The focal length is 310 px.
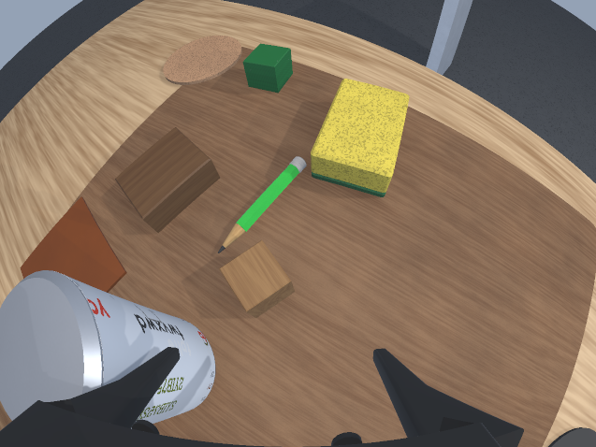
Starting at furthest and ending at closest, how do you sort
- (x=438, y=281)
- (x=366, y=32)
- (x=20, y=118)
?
(x=366, y=32) → (x=20, y=118) → (x=438, y=281)

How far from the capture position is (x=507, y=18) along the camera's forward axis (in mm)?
1693

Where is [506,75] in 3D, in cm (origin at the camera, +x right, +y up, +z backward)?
(120.6, 87.7, -135.0)

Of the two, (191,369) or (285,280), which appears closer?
(191,369)

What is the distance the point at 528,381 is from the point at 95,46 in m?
0.69

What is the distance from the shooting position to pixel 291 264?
0.673 feet

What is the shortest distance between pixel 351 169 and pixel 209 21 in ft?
1.10

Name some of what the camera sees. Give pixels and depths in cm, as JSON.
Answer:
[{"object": "tile", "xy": [77, 251], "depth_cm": 21.6}, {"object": "can", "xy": [90, 347], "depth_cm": 7.2}, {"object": "block", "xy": [167, 179], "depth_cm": 20.8}, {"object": "pencil", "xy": [265, 200], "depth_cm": 21.5}, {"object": "cube", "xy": [257, 280], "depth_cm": 17.0}, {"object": "sponge", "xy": [360, 137], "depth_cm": 20.8}]

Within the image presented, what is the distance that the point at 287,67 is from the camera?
26.9 cm

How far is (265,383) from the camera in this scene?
0.568 feet

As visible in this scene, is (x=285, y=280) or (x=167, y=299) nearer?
(x=285, y=280)

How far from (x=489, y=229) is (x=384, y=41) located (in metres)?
1.65

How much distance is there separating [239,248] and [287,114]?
0.13 m

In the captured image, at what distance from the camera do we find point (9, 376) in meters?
0.07

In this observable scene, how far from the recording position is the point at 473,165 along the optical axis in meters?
0.23

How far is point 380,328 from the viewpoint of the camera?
0.602ft

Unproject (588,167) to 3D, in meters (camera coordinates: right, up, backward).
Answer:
(1.513, 0.311, -1.074)

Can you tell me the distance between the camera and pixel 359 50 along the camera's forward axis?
0.30 metres
